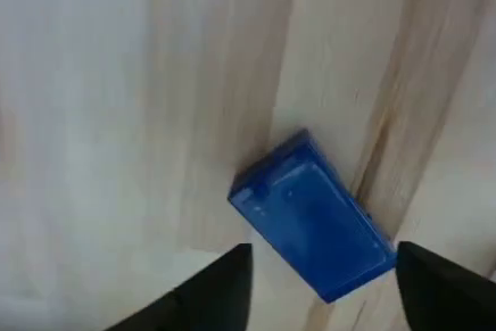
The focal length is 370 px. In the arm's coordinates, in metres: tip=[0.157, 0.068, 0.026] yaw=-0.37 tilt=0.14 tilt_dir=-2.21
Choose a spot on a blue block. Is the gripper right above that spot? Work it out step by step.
Blue block: at (311, 216)
Going straight down, the gripper lands at: (329, 214)
Error right in the picture: about -0.006 m
Error up in the picture: about -0.001 m
Picture right, in the arm's axes = (cos(yaw), sin(yaw)) = (cos(-0.37), sin(-0.37)) = (0.932, -0.362)
Picture up, in the arm's axes = (-sin(yaw), cos(yaw)) = (0.362, 0.932)
Move = error right * picture right + error up * picture up = -0.006 * (0.932, -0.362) + (-0.001) * (0.362, 0.932) = (-0.006, 0.001) m
New position = tip + move = (0.157, 0.068) + (-0.006, 0.001) = (0.151, 0.069) m
Distance to move = sqrt((-0.006)^2 + 0.001^2) = 0.006 m
Lined up (within 0.02 m)? 0.006 < 0.02, so yes
